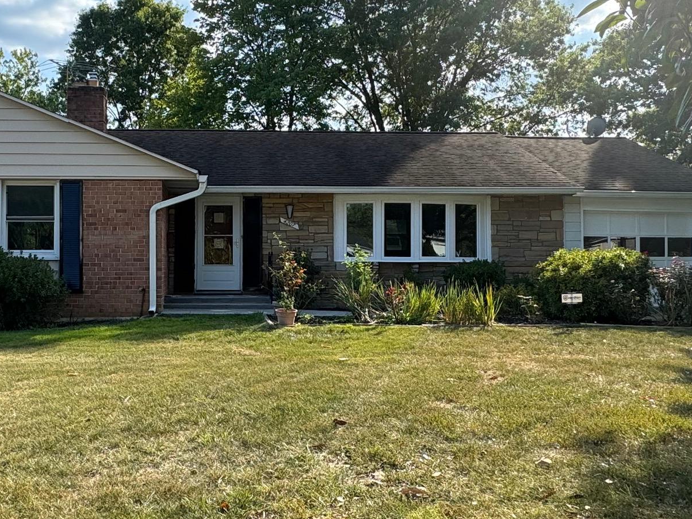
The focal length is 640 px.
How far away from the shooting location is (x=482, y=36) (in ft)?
90.6

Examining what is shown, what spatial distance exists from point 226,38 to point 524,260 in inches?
685

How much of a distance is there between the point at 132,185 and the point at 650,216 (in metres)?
12.1

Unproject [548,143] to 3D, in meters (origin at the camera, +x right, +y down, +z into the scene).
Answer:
(5.62, -3.31, 19.00)

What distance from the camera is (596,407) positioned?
5326mm

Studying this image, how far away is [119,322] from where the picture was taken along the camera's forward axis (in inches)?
431

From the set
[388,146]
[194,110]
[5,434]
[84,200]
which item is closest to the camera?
[5,434]

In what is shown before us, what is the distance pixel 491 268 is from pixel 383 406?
9261mm

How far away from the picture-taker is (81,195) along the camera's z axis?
11.3 m

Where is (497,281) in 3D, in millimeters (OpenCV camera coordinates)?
(3072, 450, 13864)

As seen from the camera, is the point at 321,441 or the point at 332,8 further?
the point at 332,8

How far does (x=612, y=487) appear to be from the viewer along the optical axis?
12.1 feet

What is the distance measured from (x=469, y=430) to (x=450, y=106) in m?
24.6

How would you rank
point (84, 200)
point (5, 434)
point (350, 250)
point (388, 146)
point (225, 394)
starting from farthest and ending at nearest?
point (388, 146) → point (350, 250) → point (84, 200) → point (225, 394) → point (5, 434)

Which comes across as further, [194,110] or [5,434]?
[194,110]

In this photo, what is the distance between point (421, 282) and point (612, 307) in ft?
13.8

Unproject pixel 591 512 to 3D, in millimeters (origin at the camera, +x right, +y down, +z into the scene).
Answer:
(1159, 1218, 3328)

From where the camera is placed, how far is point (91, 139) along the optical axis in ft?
36.6

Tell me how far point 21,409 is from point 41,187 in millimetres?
7714

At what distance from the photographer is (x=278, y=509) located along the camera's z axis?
3173 millimetres

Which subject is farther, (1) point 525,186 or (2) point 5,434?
(1) point 525,186

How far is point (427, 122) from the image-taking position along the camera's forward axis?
2816cm

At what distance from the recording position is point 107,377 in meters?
5.94
